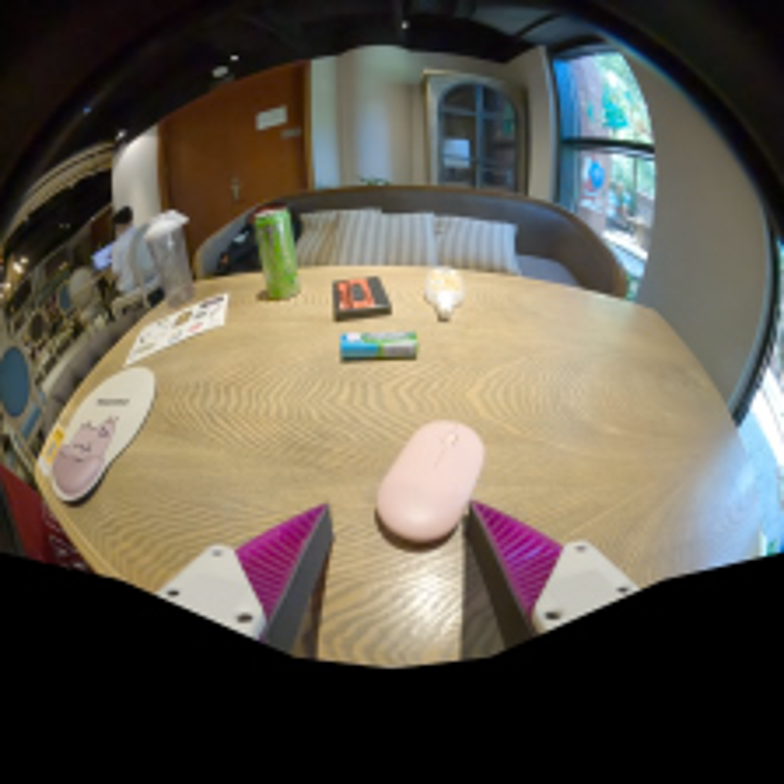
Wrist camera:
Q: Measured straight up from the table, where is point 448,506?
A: 2.4 centimetres
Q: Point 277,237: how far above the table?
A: 10.9 centimetres
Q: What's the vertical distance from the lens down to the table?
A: 20.1 centimetres
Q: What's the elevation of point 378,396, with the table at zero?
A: 0.0 centimetres
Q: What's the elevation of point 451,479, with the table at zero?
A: 2.5 centimetres
